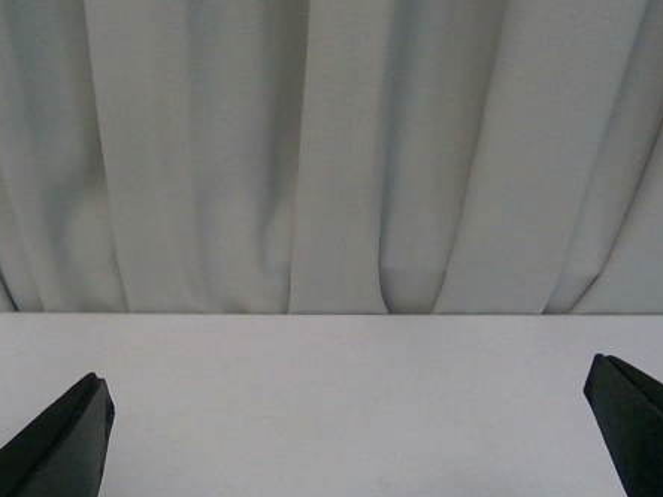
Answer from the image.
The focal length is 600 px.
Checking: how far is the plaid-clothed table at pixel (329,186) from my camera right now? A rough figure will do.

plaid-clothed table not found

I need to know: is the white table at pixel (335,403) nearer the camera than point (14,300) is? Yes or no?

yes

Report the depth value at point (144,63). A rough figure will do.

about 0.37 meters

